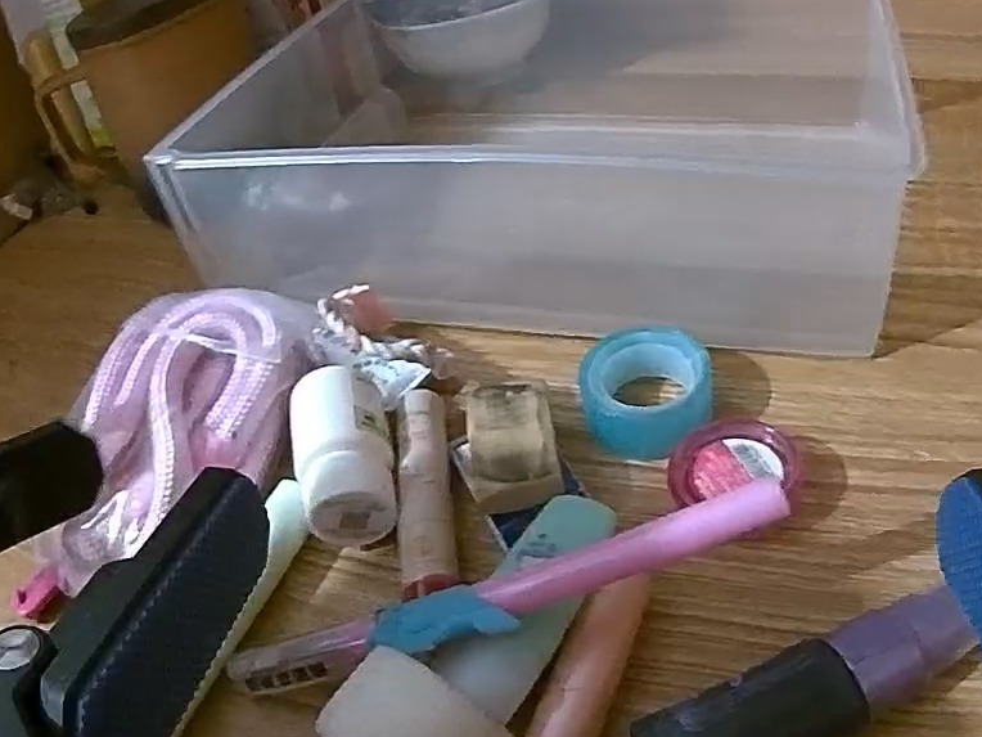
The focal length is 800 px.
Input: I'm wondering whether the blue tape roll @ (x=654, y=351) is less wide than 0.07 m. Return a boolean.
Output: True
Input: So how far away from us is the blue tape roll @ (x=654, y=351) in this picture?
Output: 23.7 cm
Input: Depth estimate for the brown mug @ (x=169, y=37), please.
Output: 30.7 cm
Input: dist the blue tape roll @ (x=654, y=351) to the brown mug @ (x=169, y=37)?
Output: 25.4 cm
